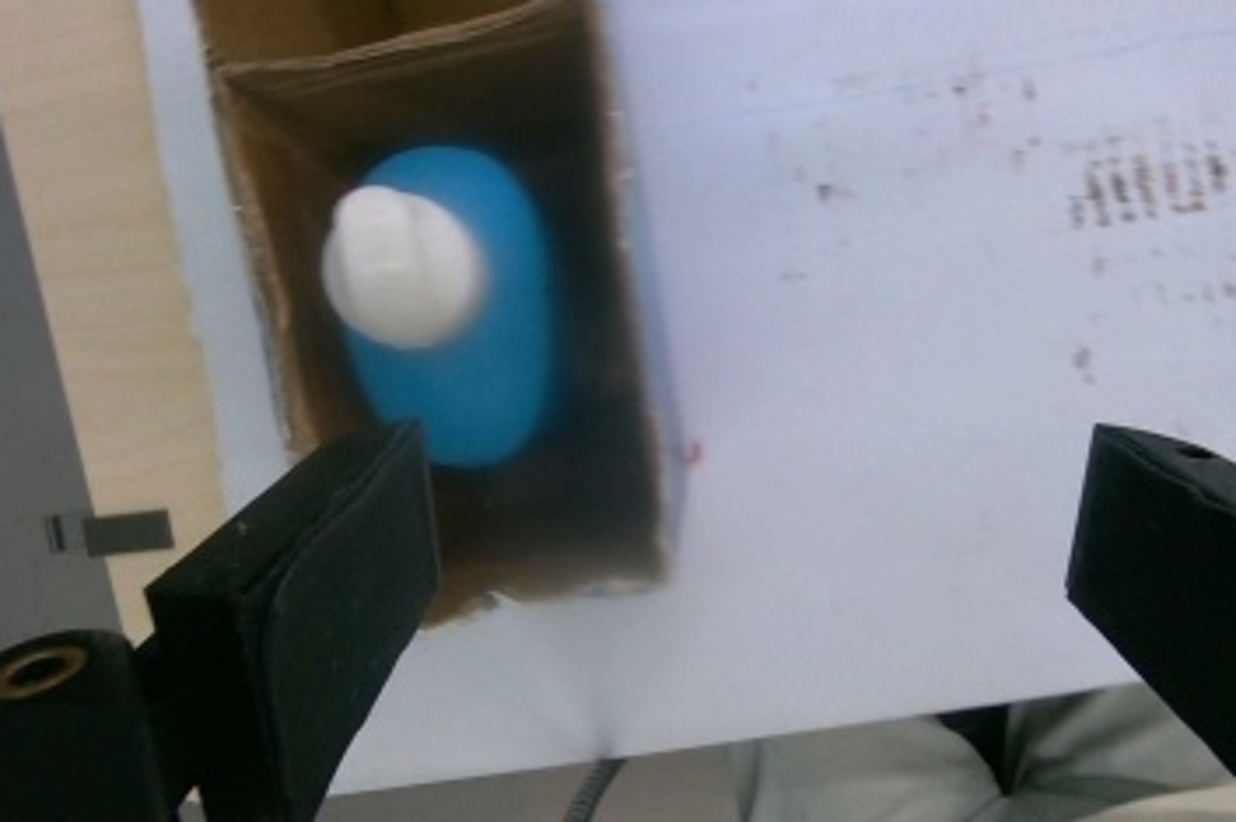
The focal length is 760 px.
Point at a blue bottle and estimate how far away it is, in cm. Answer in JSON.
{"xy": [460, 327], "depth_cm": 17.2}
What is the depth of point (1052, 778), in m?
0.543
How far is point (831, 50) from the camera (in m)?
0.344
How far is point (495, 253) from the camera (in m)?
0.183
